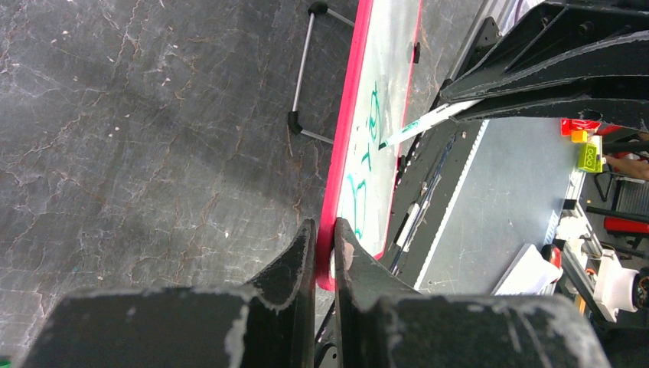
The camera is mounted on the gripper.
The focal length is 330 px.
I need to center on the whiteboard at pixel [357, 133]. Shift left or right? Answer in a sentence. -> The lateral correction needed for the whiteboard is to the right.
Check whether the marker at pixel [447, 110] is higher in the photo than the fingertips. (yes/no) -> Yes.
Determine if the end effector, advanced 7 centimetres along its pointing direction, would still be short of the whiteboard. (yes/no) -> No.
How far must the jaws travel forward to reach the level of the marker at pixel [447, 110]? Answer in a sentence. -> The marker at pixel [447, 110] lies ahead of the gripper tips, along the gripper axis, by 9.7 centimetres.
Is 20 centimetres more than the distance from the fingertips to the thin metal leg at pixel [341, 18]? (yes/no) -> No.
